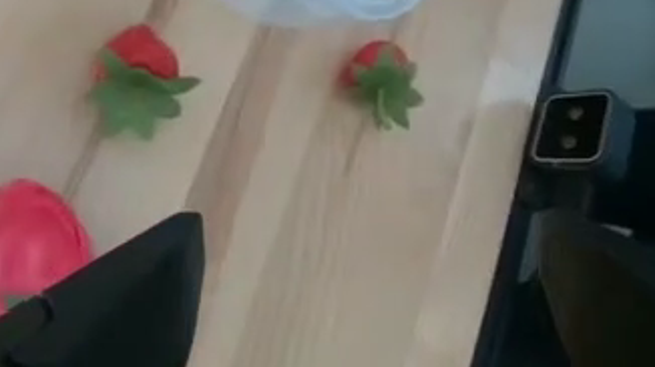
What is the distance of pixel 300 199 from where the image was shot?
306mm

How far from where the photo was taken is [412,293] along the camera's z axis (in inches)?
13.40

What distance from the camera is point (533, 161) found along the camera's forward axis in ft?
1.24

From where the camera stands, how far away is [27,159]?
24.3 cm

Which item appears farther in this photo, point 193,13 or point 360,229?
point 360,229

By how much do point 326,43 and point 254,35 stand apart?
1.55 inches

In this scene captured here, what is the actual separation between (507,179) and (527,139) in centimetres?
3.0

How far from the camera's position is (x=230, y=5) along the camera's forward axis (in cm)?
28.5

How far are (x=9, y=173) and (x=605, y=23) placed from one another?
74.42 inches

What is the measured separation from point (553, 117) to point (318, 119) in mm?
150

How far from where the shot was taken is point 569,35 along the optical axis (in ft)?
1.37

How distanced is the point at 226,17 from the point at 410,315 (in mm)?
175

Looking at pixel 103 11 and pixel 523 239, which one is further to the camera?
pixel 523 239

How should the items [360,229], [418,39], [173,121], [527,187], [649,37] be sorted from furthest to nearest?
[649,37]
[527,187]
[418,39]
[360,229]
[173,121]

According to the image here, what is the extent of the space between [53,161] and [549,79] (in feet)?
0.97

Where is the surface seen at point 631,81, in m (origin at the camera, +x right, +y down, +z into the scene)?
(0.886, -0.300, 1.879)

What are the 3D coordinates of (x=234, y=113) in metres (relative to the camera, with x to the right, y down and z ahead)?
(-0.042, -0.032, 0.288)

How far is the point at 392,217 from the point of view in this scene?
1.097 feet

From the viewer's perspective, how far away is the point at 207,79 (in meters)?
0.28

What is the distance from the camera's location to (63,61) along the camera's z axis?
0.820 ft

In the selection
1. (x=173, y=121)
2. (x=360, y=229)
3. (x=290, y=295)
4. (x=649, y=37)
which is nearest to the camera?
(x=173, y=121)

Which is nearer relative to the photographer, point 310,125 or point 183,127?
point 183,127

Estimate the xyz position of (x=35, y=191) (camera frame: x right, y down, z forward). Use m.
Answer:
(-0.104, 0.003, 0.231)
